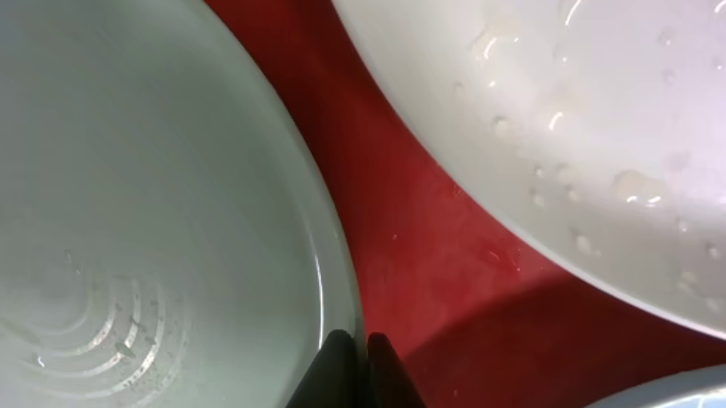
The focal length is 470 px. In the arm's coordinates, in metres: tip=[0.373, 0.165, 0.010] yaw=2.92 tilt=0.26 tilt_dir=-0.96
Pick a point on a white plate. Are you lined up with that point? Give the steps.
White plate: pixel (592, 57)
Going straight down, the gripper lands at: (369, 315)
Gap right in the image: about 0.040 m
Gap up in the image: about 0.059 m
Image right, in the arm's axes = (cos(yaw), sin(yaw)) = (cos(2.92), sin(2.92)) = (-0.976, 0.220)
Image up, in the arm's axes = (-sin(yaw), cos(yaw)) = (-0.220, -0.976)
Move = gap right * image right + gap up * image up = 0.040 * (-0.976, 0.220) + 0.059 * (-0.220, -0.976) = (-0.052, -0.049) m
Goal = tip + move = (0.373, 0.165) + (-0.052, -0.049) = (0.321, 0.116) m
Distance to move = sqrt((-0.052)^2 + (-0.049)^2) = 0.071 m
Lined up (within 0.02 m)? 0.071 >= 0.02, so no
